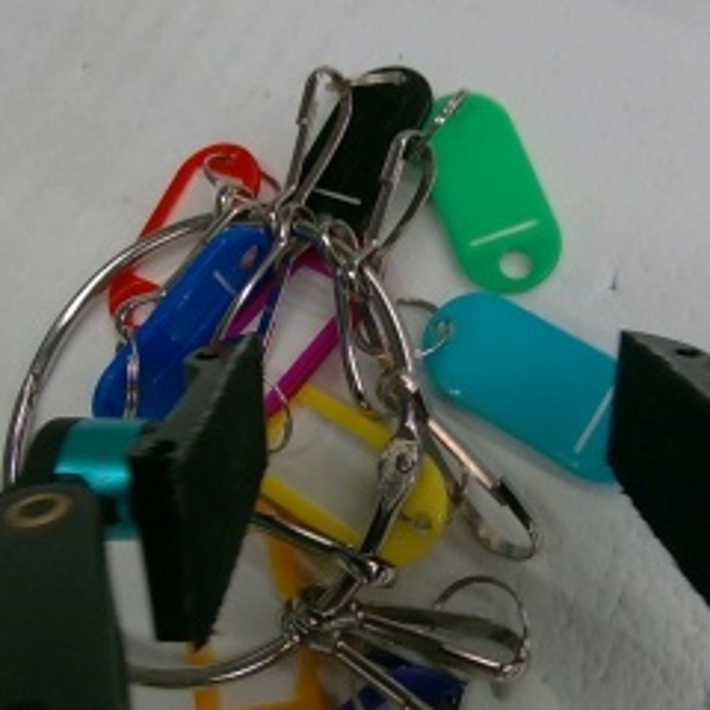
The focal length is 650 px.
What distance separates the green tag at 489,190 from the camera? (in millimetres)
It's 131 millimetres away.
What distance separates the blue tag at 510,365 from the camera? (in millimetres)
It's 118 millimetres away.
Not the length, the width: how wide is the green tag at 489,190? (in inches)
Something like 0.8 inches.
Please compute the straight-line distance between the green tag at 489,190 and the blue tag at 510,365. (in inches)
My estimate is 1.5 inches.
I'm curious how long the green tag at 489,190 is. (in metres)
That's around 0.040 metres.
